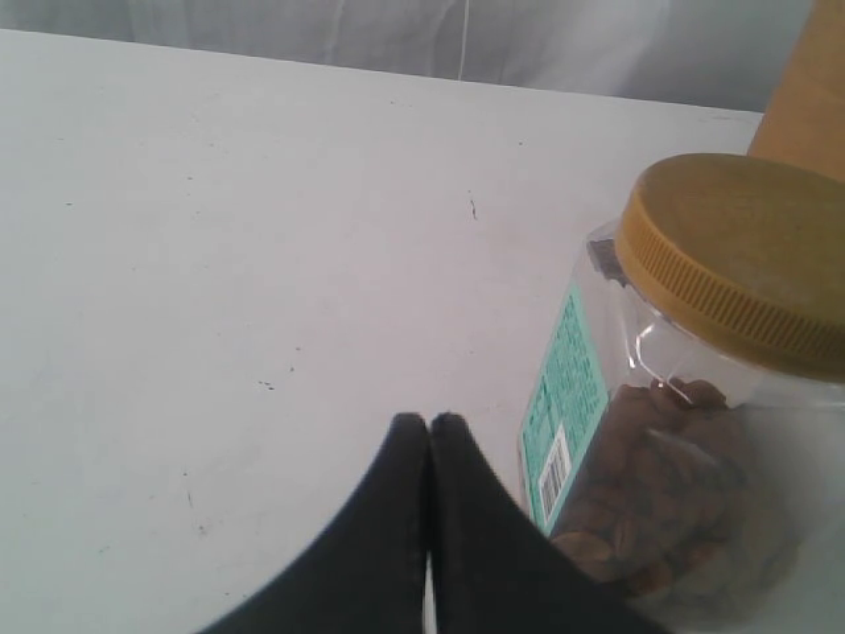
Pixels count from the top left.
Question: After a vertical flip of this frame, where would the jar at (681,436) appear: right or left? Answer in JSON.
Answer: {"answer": "right"}

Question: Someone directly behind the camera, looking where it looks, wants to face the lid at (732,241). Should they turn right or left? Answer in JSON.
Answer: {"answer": "right"}

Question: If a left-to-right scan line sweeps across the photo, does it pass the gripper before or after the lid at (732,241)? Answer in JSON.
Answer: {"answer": "before"}

